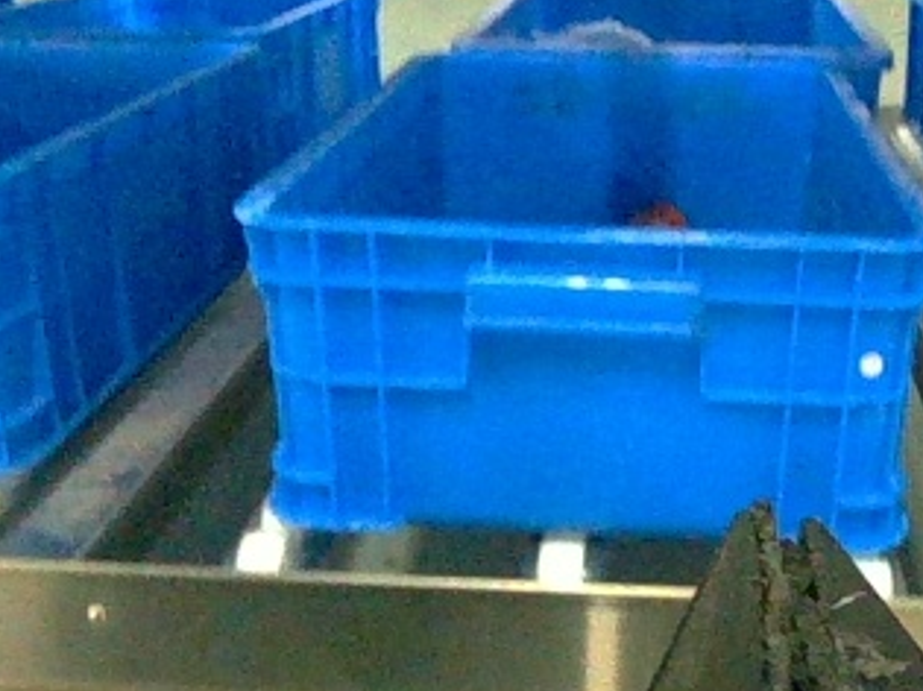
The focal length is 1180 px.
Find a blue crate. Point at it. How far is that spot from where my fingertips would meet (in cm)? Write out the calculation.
Where the fingertips would meet: pixel (732, 525), depth ~ 10.1 cm
Blue crate: pixel (499, 355), depth ~ 54.0 cm
Ahead = object depth - fingertip depth = 54.0 - 10.1 = 43.9 cm
Right of the fingertips ~ -6.8 cm
Down from the fingertips ~ 2.1 cm
Total distance = sqrt(ahead**2 + right**2 + down**2) = sqrt(43.9**2 + (-6.8)**2 + 2.1**2) = 44.5 cm
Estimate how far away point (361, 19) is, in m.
1.29
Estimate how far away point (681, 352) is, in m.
0.54
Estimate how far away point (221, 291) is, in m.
0.89
